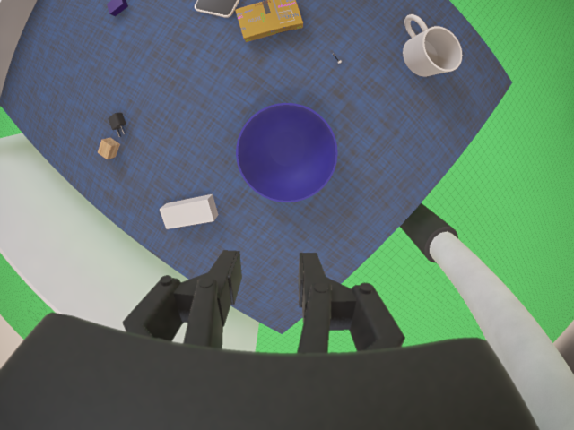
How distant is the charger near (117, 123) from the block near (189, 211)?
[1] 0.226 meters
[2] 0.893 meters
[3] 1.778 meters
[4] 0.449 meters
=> 1
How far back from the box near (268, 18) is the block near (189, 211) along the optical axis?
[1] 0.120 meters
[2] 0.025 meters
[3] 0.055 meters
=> 1
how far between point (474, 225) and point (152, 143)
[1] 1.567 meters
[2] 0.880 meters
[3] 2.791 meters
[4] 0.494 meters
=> 1
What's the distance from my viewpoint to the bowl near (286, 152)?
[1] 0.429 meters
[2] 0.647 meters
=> 1
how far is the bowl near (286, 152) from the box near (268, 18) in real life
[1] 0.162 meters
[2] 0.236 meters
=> 2
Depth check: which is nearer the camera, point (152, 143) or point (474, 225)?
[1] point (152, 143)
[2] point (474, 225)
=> 1
